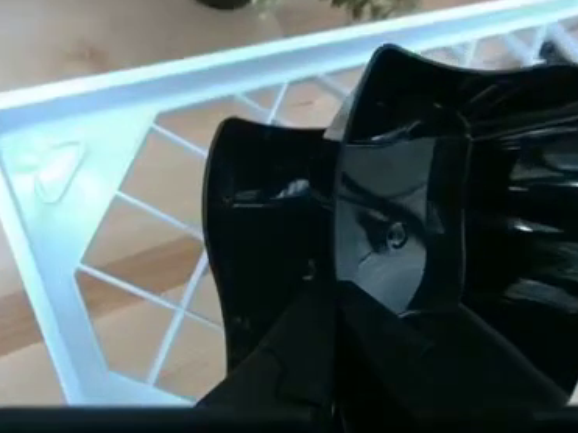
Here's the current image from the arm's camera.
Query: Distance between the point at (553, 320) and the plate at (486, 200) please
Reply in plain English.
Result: It's about 3.7 cm.
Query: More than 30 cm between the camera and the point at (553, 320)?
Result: nope
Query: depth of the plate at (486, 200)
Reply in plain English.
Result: Around 14.3 cm.
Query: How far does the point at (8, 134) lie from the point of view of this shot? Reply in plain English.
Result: 14.4 cm.
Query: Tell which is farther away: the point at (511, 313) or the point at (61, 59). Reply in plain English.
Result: That's the point at (61, 59).
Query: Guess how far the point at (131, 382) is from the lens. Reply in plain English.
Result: About 15.4 cm.
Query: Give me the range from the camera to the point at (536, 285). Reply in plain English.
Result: Depth: 13.9 cm.
